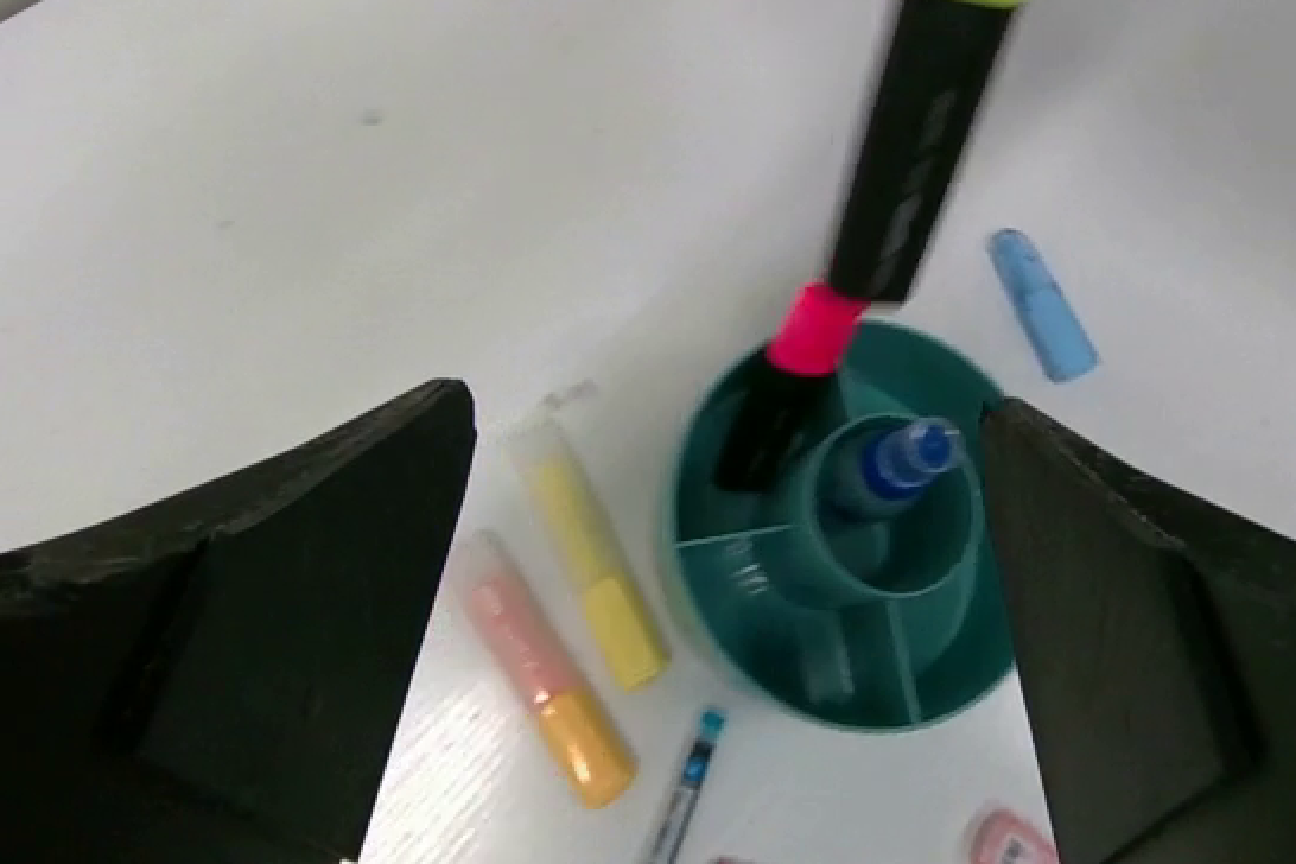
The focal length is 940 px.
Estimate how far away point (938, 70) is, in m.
0.187
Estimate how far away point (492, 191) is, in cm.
45.1
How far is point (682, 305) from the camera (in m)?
0.452
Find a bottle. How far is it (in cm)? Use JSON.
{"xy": [886, 468], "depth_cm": 30.4}
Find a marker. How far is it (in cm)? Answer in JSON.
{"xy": [691, 782], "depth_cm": 37.4}
